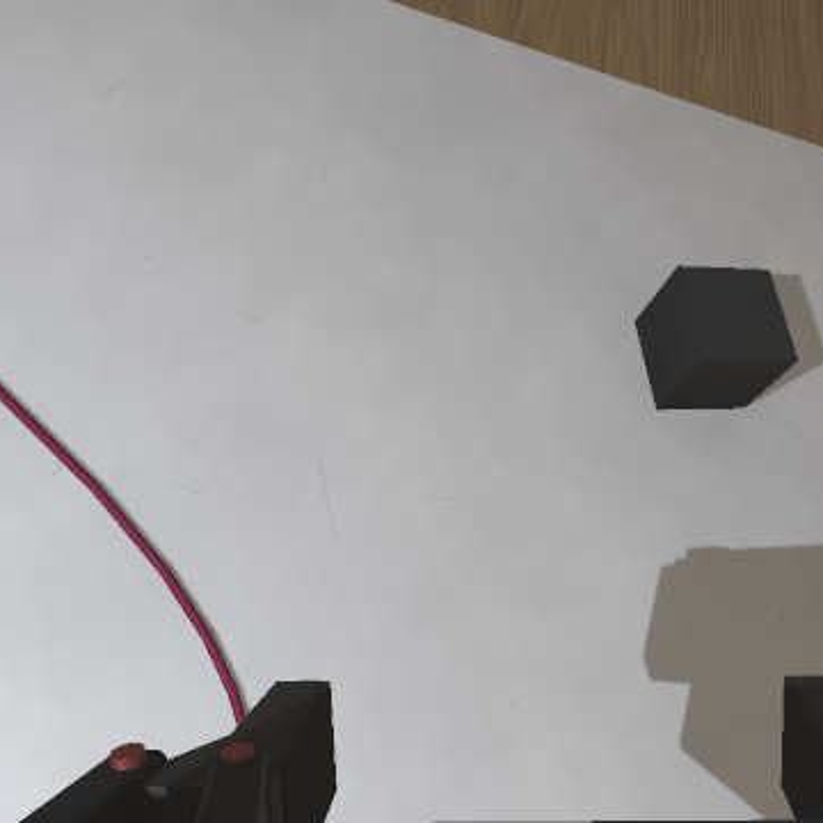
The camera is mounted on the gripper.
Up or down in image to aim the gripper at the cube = Up.
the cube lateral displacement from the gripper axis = 7.0 centimeters right.
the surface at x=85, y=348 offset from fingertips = 18.2 centimeters left / 4.1 centimeters up / 21.9 centimeters forward.
